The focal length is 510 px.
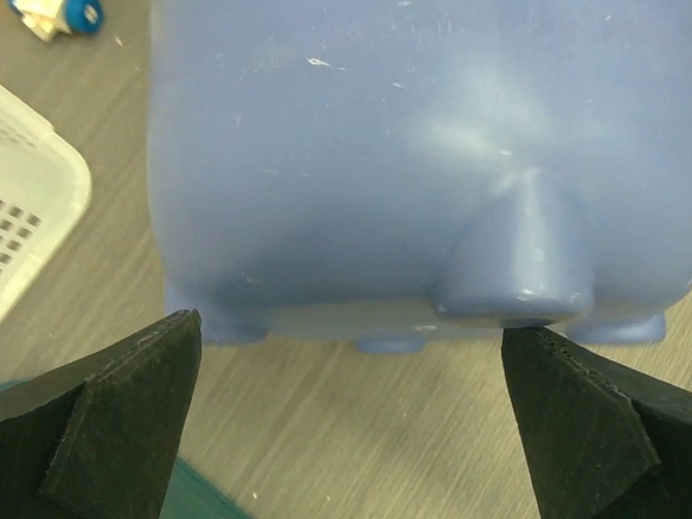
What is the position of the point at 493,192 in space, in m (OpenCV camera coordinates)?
(0.032, -0.014, 0.109)

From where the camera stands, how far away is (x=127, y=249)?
0.352m

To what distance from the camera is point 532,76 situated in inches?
4.47

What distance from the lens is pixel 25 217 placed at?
1.112 ft

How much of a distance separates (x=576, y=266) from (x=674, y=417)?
42 mm

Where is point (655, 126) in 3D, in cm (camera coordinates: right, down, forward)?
(7.4, -3.2, 11.9)

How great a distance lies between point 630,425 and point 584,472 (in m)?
0.022

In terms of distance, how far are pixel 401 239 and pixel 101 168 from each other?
318 millimetres

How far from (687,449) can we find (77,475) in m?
0.092

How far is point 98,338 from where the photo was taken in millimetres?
342

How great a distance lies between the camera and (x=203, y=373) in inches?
12.99

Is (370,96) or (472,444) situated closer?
(370,96)

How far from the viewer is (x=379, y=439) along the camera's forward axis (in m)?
0.310

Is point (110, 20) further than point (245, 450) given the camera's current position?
Yes

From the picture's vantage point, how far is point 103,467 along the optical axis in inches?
3.71

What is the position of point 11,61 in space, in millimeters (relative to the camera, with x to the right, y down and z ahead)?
(-253, -150, 391)

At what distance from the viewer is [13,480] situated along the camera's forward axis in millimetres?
70

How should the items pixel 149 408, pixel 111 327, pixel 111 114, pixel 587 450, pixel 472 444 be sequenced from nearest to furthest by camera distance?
pixel 587 450 < pixel 149 408 < pixel 472 444 < pixel 111 327 < pixel 111 114

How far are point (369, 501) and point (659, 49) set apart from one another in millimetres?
274

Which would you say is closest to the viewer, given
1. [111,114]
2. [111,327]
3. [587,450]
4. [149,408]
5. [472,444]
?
[587,450]

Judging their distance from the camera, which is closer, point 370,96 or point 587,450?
point 587,450

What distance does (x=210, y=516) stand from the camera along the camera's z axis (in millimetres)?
312

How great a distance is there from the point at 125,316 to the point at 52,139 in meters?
0.144
